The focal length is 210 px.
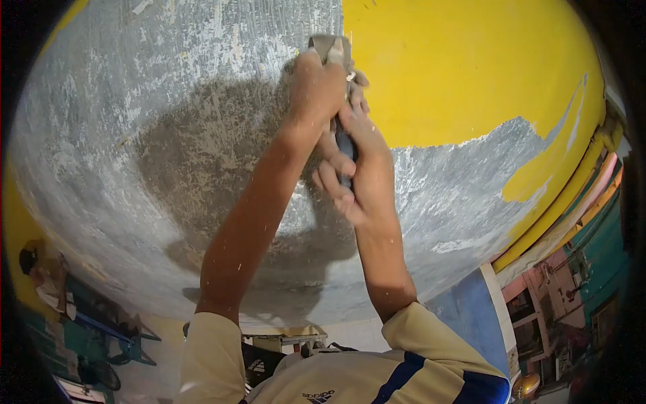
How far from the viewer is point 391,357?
0.23 metres

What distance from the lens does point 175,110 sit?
0.806 ft

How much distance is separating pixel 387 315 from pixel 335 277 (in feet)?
1.79

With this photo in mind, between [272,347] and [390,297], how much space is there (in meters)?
0.53

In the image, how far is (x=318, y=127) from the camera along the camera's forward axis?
0.635 ft

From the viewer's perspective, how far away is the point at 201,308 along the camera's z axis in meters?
0.23

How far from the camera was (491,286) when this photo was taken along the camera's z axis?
128.1 centimetres

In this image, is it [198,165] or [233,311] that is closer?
[233,311]

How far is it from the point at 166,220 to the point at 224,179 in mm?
251

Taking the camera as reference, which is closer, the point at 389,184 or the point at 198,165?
the point at 389,184

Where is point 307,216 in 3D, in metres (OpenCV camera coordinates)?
(-0.031, 0.031, 0.501)

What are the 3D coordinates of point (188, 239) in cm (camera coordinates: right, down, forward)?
(-39.2, 10.7, 51.8)

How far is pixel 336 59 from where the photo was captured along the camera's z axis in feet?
0.61

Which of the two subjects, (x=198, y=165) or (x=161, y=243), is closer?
(x=198, y=165)

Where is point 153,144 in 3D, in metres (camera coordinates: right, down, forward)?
(-0.309, -0.109, 0.278)

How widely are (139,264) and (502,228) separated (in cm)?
190.7

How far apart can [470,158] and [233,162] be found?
53.3 cm

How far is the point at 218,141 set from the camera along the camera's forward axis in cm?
30.9

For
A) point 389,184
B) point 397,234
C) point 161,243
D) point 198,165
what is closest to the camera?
point 389,184

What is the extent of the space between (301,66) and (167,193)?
396 mm

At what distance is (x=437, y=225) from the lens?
635 millimetres

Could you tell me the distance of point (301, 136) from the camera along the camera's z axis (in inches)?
7.37

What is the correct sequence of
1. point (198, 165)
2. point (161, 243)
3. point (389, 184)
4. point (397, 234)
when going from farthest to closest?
point (161, 243)
point (198, 165)
point (397, 234)
point (389, 184)
